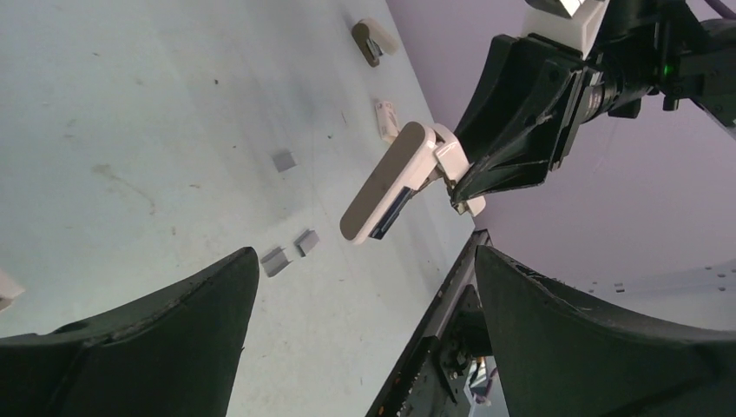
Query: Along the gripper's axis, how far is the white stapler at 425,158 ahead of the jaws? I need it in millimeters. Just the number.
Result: 114
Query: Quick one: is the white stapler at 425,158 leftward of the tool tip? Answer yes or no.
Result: no
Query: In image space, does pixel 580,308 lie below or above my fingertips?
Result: below
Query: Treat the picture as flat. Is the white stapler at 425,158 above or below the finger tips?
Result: above
